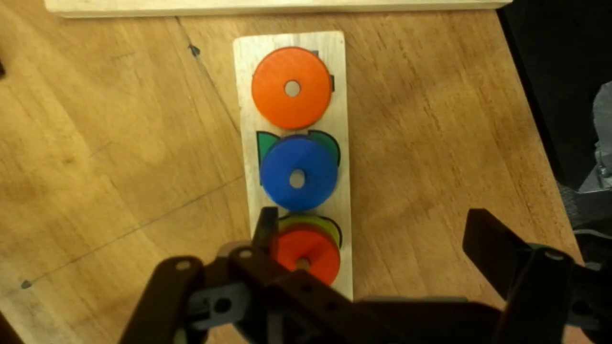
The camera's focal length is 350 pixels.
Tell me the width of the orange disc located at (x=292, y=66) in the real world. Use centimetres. 3.6 centimetres.
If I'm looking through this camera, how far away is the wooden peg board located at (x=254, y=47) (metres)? 0.165 metres.
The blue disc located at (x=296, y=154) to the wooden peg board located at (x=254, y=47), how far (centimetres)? 5.4 centimetres.
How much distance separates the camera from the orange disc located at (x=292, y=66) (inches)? 6.2 inches.
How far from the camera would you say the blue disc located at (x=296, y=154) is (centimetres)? 16.5 centimetres.
